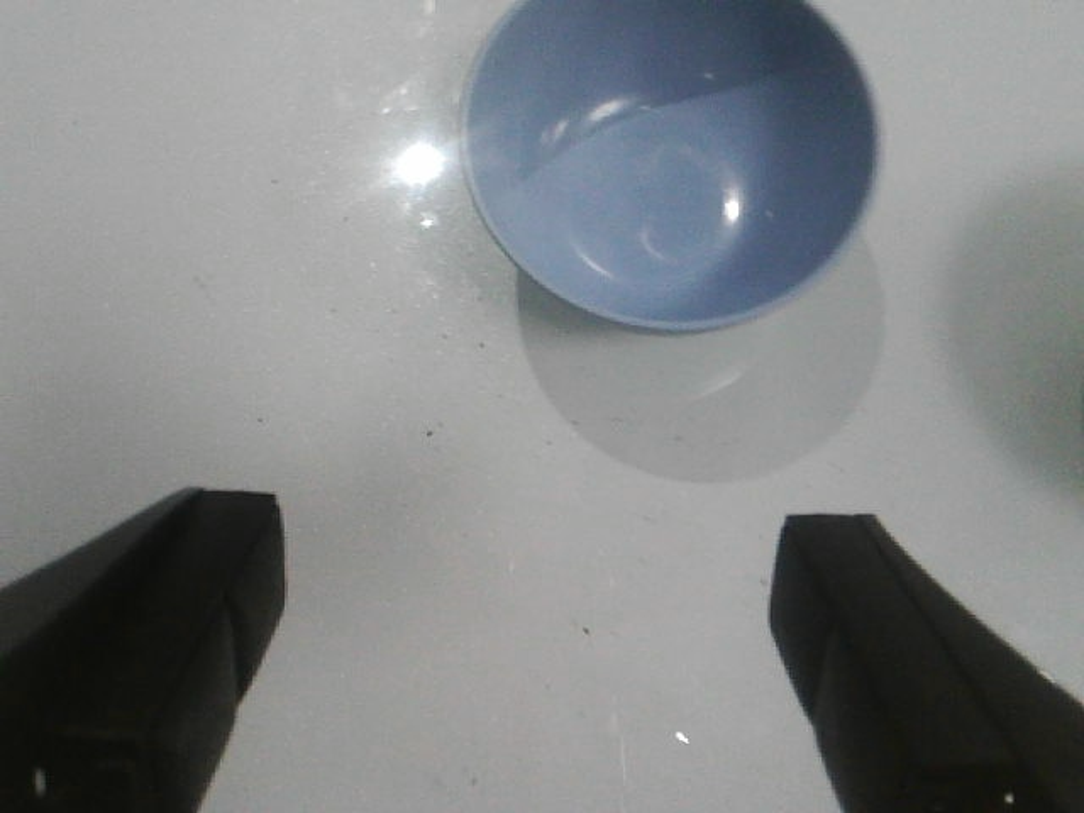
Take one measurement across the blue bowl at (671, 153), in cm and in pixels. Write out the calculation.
Real span: about 13.0 cm
Edge pixels: (466, 165), (873, 165)
Span in pixels = 873 - 466 = 407 px
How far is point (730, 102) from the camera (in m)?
0.317
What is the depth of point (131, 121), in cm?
34.3
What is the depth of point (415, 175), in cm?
33.1
